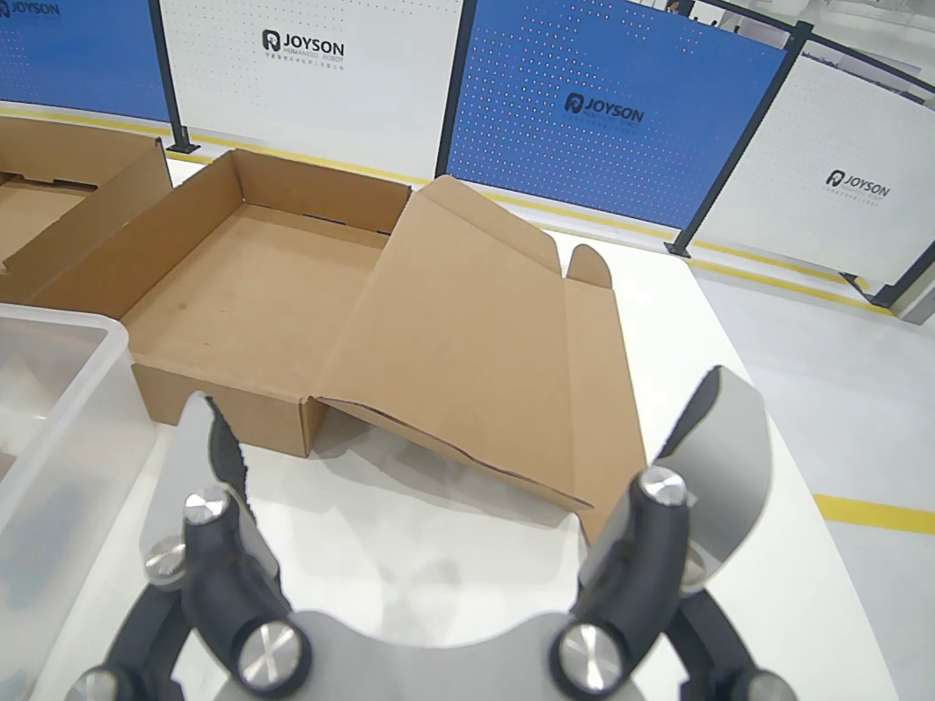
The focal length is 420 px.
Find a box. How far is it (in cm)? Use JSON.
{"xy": [266, 289], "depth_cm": 41.3}
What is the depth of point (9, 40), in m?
2.043
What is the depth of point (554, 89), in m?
2.011
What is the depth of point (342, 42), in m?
1.971
